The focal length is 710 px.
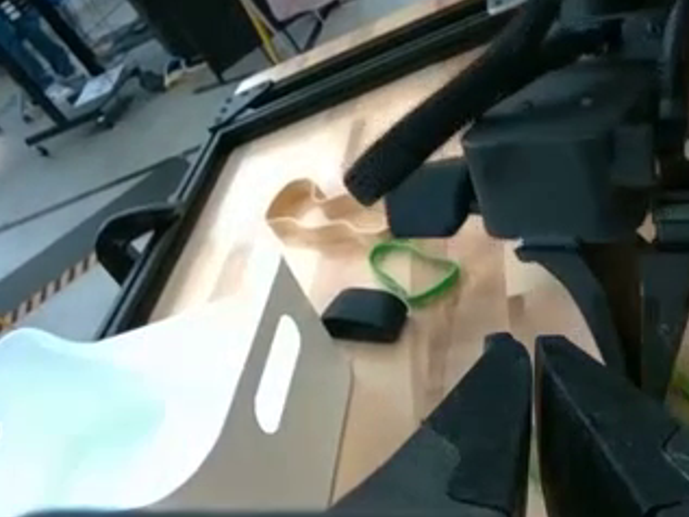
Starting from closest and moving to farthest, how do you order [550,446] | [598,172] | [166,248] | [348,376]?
[550,446], [598,172], [348,376], [166,248]

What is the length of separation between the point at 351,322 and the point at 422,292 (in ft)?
0.138

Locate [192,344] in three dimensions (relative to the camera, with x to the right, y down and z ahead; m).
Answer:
(-0.078, 0.045, 0.395)

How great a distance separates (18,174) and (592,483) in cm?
479.4

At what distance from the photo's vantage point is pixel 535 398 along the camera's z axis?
0.288 feet

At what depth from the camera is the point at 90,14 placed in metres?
4.871

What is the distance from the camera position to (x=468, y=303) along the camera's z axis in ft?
1.200

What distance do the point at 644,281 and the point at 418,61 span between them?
0.428 m

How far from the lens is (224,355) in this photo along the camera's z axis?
394 millimetres

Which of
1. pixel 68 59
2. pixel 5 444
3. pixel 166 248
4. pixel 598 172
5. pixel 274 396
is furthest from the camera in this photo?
pixel 68 59

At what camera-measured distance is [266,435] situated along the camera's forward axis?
0.286 meters

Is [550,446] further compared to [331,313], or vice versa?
[331,313]

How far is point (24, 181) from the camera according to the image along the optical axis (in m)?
4.285

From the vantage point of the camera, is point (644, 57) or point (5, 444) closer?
point (644, 57)

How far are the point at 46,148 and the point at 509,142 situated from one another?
4.787 metres

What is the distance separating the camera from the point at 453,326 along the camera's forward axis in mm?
359

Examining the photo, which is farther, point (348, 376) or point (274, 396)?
point (348, 376)

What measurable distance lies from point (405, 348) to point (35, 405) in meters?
0.208

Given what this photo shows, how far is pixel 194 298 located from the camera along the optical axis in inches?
20.52

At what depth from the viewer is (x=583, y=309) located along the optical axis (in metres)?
0.252

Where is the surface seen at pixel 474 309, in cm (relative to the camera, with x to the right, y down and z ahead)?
(6.8, 2.6, 35.9)

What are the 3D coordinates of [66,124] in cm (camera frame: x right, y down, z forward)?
(-156.7, -77.3, 435.3)
